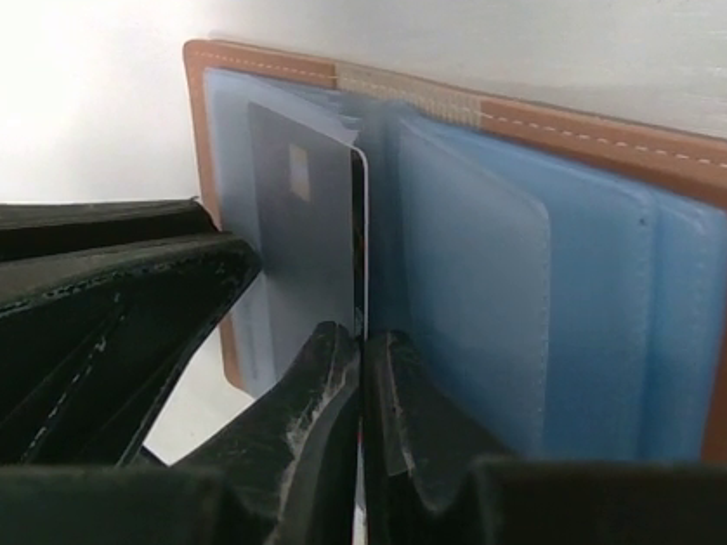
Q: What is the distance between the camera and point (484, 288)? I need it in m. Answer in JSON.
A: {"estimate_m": 0.124}
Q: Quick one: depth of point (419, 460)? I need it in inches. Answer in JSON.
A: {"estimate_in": 3.1}
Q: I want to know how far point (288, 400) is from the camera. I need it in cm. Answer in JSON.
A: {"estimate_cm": 10.0}
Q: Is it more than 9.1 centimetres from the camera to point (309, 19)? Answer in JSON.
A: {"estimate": true}
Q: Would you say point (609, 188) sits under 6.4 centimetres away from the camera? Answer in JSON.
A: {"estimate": false}
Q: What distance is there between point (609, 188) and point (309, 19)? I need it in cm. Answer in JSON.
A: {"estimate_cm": 8.6}
